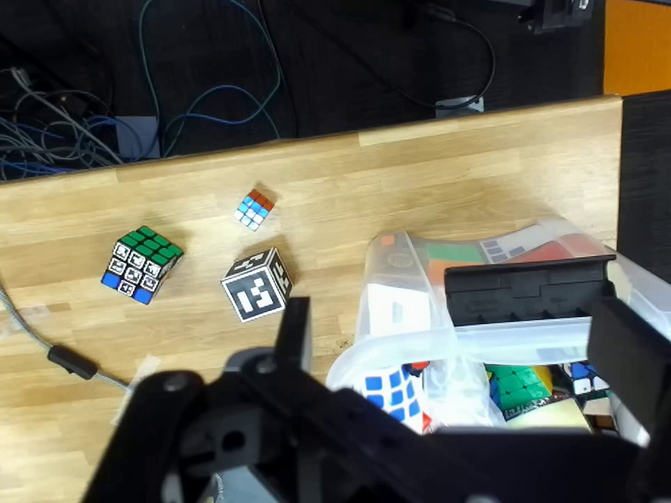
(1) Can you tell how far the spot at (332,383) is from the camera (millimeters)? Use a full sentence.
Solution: The camera sees the spot at (332,383) at a depth of 341 millimeters.
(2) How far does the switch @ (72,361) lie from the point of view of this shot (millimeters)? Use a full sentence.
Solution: From where the picture was taken, the switch @ (72,361) is about 644 millimeters away.
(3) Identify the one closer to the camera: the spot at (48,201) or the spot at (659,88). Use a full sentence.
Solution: The nearer to the camera, of the spot at (48,201) and the spot at (659,88), is the spot at (48,201).
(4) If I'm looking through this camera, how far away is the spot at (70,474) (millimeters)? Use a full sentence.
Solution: The photo places the spot at (70,474) at a depth of 734 millimeters.
